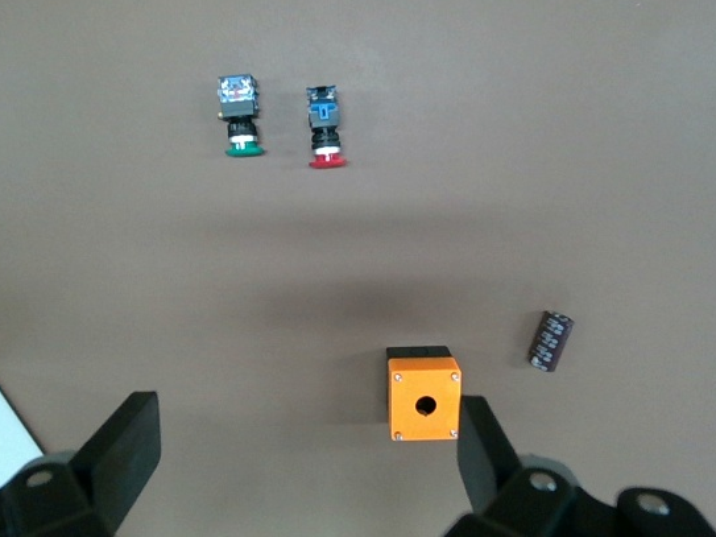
- If I wanted my jaws lined up with the twin located at [240, 116], how far would I slide sideways? (in millimetres) No need to be exact. Answer in JSON. Positive means right.
- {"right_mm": -94}
- In this camera frame, is the twin located at [240, 116] above or below where the gripper is pointing, i.e. should it move up or down? Answer in JSON.
- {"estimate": "up"}
- Is the separation between the red button located at [325, 128] and the tool tip below 500 mm? Answer in JSON.
- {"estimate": true}
- Along the direction of approach, how far does the twin located at [240, 116] lie ahead of the tips? (in millimetres) No need to be exact. Answer in JSON.
- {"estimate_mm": 369}
